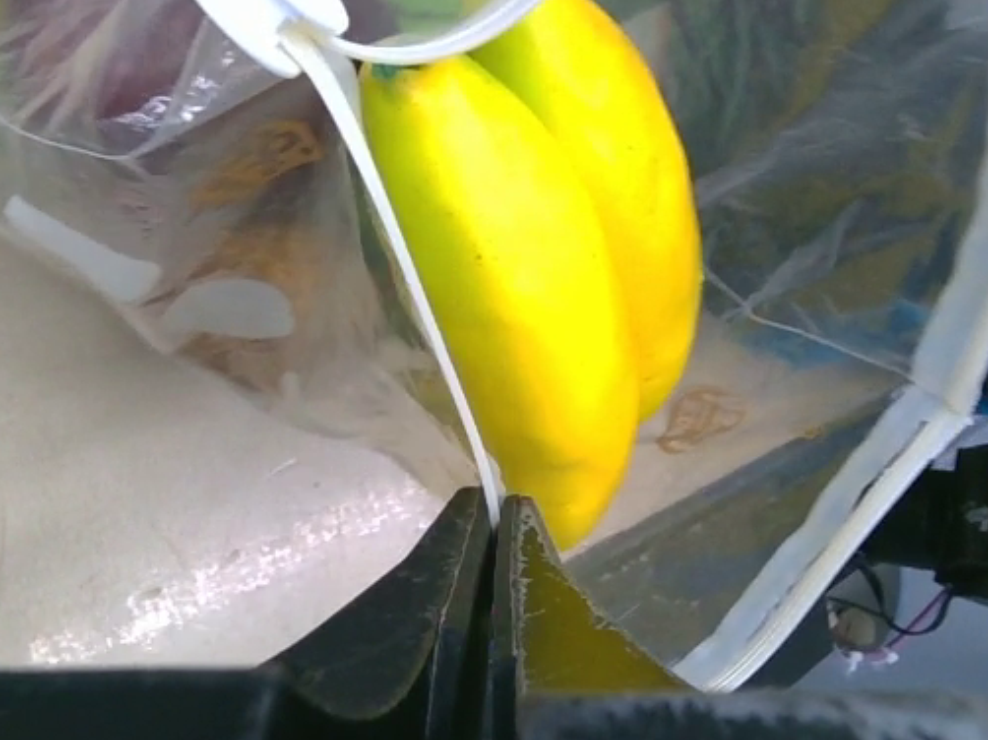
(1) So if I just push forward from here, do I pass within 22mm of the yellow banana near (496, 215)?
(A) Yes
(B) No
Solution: (B)
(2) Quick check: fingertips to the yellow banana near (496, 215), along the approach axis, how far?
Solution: 18mm
